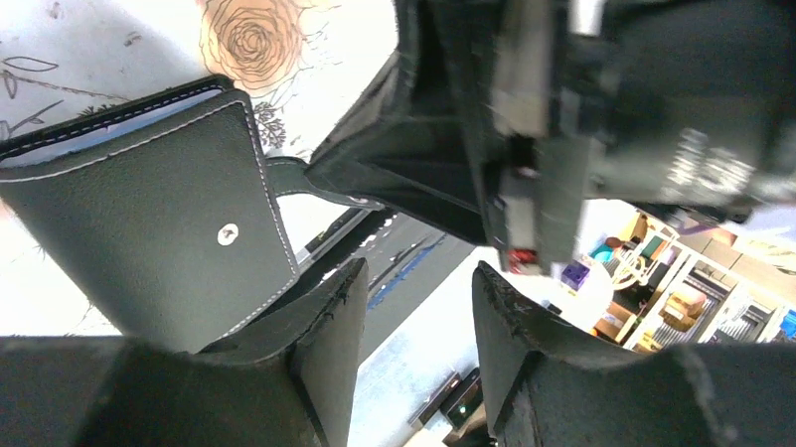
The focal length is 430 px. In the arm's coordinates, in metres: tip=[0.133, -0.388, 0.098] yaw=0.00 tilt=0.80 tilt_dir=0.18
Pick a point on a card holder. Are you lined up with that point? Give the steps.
Card holder: pixel (138, 193)
Spot straight below the gripper: (285, 164)
Error right in the picture ~ -0.058 m
Error up in the picture ~ 0.025 m (measured in the arm's xy plane; from this camera angle, the point appears below the landing spot)
Picture right, in the arm's axes = (cos(yaw), sin(yaw)) = (cos(0.00), sin(0.00)) = (1.000, 0.000)
Picture up, in the arm's axes = (-sin(yaw), cos(yaw)) = (0.000, 1.000)
Move = error right * picture right + error up * picture up = -0.058 * (1.000, 0.000) + 0.025 * (0.000, 1.000) = (-0.058, 0.025) m
Target = tip + move = (0.133, -0.388) + (-0.058, 0.025) = (0.075, -0.363) m
Length of the move = sqrt((-0.058)**2 + 0.025**2) = 0.063 m
Lined up (within 0.02 m)? 0.063 >= 0.02, so no
